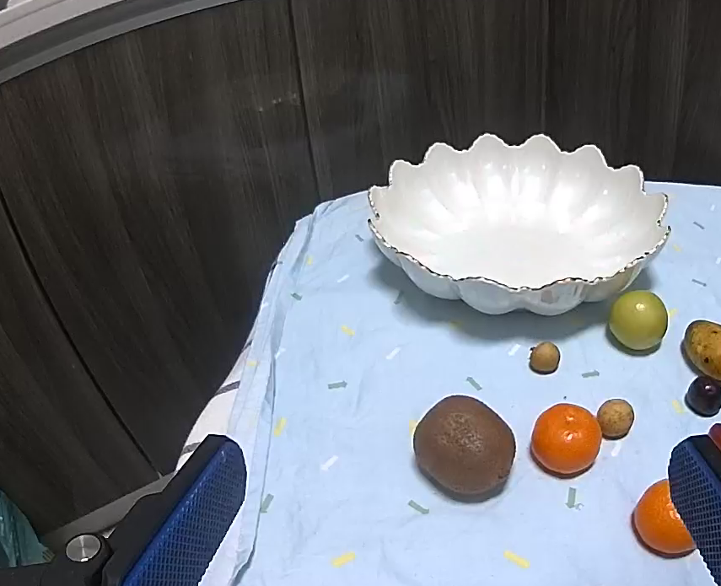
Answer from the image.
Prompt: what depth is point (345, 177) at
Roughly is fine.
Response: 0.71 m

Prompt: what depth is point (141, 572) at
Roughly is fine.
Response: 0.07 m

Prompt: what depth is point (170, 459) at
Roughly is fine.
Response: 0.79 m

Prompt: what depth is point (603, 67) at
Roughly is fine.
Response: 0.68 m

Prompt: what depth is point (444, 16) at
Roughly is fine.
Response: 0.65 m

Prompt: what depth is point (532, 119) at
Roughly is fine.
Response: 0.83 m

